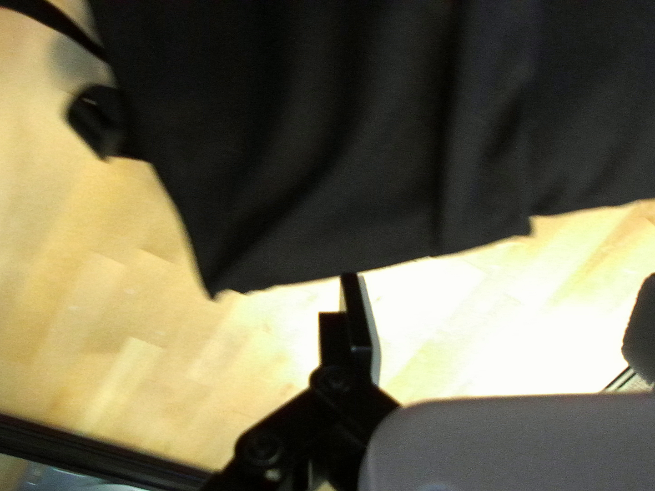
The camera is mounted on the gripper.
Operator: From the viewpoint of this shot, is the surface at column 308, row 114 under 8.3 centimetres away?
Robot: No
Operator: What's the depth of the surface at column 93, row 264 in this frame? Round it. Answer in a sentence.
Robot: In this image, the depth of the surface at column 93, row 264 is roughly 33 centimetres.
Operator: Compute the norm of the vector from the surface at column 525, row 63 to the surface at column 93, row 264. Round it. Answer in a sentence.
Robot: The actual distance between the surface at column 525, row 63 and the surface at column 93, row 264 is close to 30 centimetres.
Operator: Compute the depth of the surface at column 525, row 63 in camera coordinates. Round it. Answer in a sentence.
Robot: The camera is separated from the surface at column 525, row 63 by 21 centimetres.
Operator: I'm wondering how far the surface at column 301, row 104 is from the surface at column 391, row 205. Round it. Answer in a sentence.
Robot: In the real scene, the surface at column 391, row 205 and the surface at column 301, row 104 are separated by 7 centimetres, point to point.
